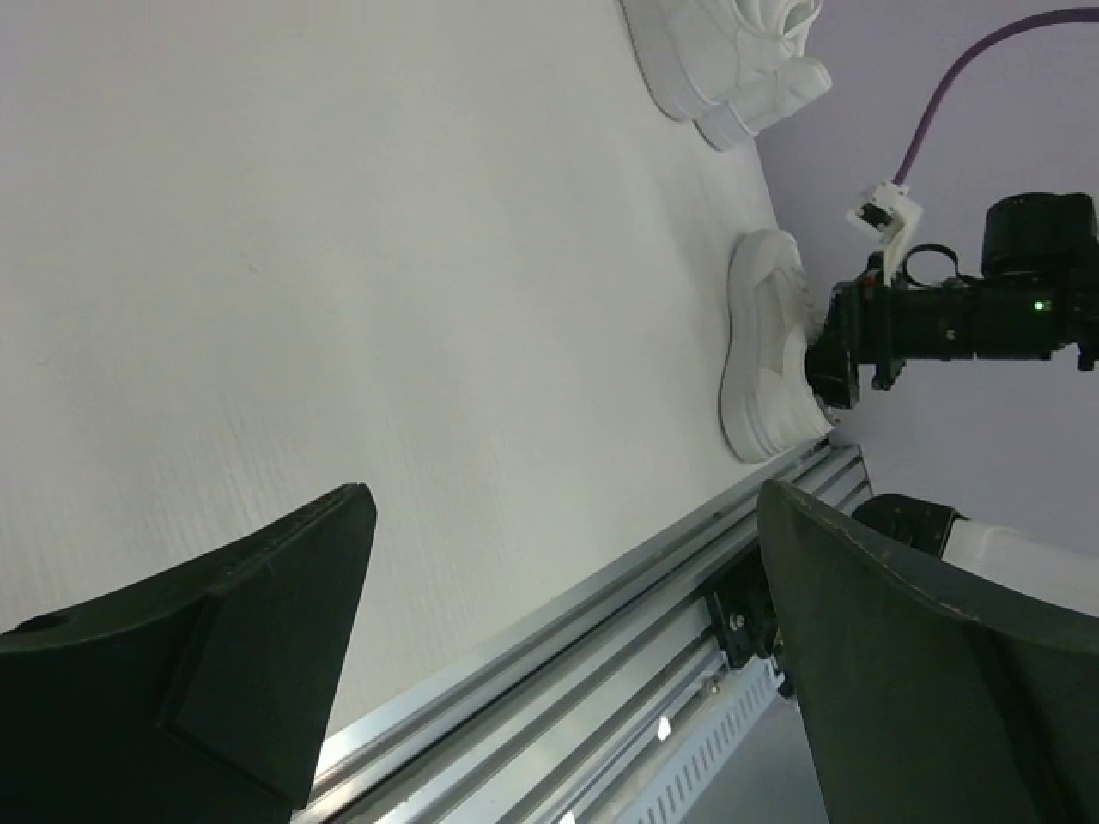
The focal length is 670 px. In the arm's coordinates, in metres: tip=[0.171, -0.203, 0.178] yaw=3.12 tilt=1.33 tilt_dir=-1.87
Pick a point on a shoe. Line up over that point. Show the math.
Shoe: at (768, 407)
Going straight down, the gripper lands at: (241, 558)
Gap right in the image ~ 0.381 m
Gap up in the image ~ 0.152 m
Image right, in the arm's axes = (cos(yaw), sin(yaw)) = (cos(3.12), sin(3.12)) = (-1.000, 0.022)
Image up, in the arm's axes = (-sin(yaw), cos(yaw)) = (-0.022, -1.000)
Move = gap right * image right + gap up * image up = 0.381 * (-1.000, 0.022) + 0.152 * (-0.022, -1.000) = (-0.384, -0.144) m
Goal = tip + move = (0.171, -0.203) + (-0.384, -0.144) = (-0.213, -0.347) m
Distance to move = sqrt((-0.384)**2 + (-0.144)**2) = 0.410 m
Lined up before moving (within 0.02 m)? 0.410 >= 0.02, so no
